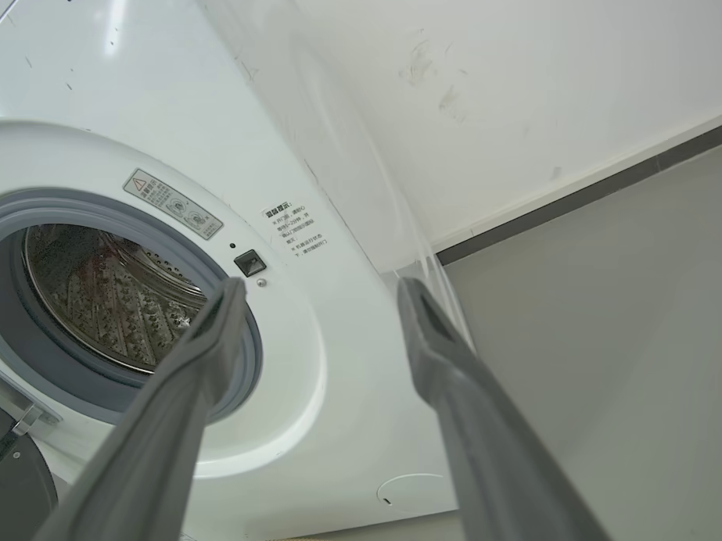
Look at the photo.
Checking: how far is the point at (479,316) from my camera right now? 84.7 cm
From this vantage point, how far off is the point at (1,268)? 39.7 cm
what depth is the point at (9,216) at 31.7 cm
What's the camera's distance to the point at (54,32)? 22.6 cm
Can you tell how far the point at (208,506) is from the camera? 57.4 cm
Check whether the distance from the camera to the point at (311,89) exceeds 20 cm. Write 1 for yes and 0 for no. 1
